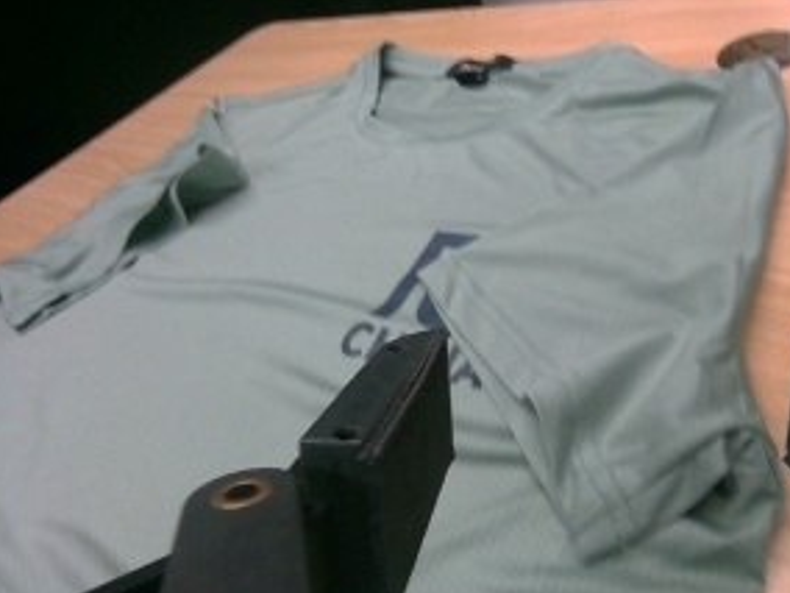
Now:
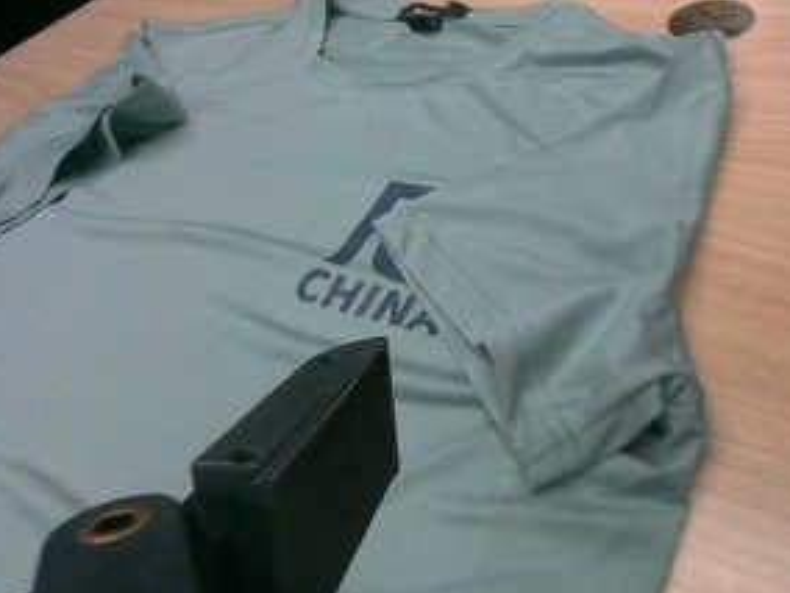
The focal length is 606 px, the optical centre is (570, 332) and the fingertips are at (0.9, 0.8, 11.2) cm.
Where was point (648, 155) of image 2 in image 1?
[701, 191]
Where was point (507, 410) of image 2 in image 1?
[554, 470]
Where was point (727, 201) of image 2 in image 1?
out of view
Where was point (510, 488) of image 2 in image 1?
[559, 559]
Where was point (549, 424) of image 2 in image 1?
[601, 485]
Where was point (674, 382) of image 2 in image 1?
[741, 436]
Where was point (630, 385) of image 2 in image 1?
[690, 440]
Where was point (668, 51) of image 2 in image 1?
[718, 85]
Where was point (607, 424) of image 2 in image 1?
[666, 485]
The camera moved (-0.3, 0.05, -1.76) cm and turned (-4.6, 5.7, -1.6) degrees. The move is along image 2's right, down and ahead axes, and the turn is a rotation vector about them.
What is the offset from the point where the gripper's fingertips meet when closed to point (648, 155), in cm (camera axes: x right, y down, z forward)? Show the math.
In image 1: (701, 191)
Lens distortion: small
Corrected for the turn = (701, 191) rotated by (4.6, -5.7, 1.6) degrees = (646, 144)
Disparity in y = 144 − 155 = -11 px
Pixels from centre = 144 − 332 = -188 px
Depth = (focal length × move down − pixels from centre × move ahead) / disparity = (606 × 0.05 − (-188) × (-1.76)) / (-11) = (30.3 − 330.88) / (-11) = -300.58 / (-11) = 27.3 cm
Right of the camera = (x − centre x) × depth / focal length = (648 − 570) × 27.3 / 606 = 3.5 cm
Down from the camera = (y − centre y) × depth / focal length = (155 − 332) × 27.3 / 606 = -8.0 cm
From the fingertips = (right, down, depth) − fingertips = (3.5, -8.0, 27.3) − (0.9, 0.8, 11.2) = (2.6, -8.8, 16.1) cm
Would closing now pinch that exact spot? no
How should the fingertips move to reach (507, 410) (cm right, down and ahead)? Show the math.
In image 1: (554, 470)
Lens distortion: small
Corrected for the turn = (554, 470) rotated by (4.6, -5.7, 1.6) degrees = (491, 419)
Disparity in x = 491 − 507 = -16 px
Pixels from centre = 491 − 570 = -79 px
Depth = (focal length × move right − pixels from centre × move ahead) / disparity = (606 × (-0.3) − (-79) × (-1.76)) / (-16) = (-181.8 − 139.04) / (-16) = -320.84 / (-16) = 20.1 cm
Right of the camera = (x − centre x) × depth / focal length = (507 − 570) × 20.1 / 606 = -2.1 cm
Down from the camera = (y − centre y) × depth / focal length = (410 − 332) × 20.1 / 606 = 2.6 cm
From the fingertips = (right, down, depth) − fingertips = (-2.1, 2.6, 20.1) − (0.9, 0.8, 11.2) = (-3.0, 1.8, 8.9) cm
Would closing now pinch that exact spot? no
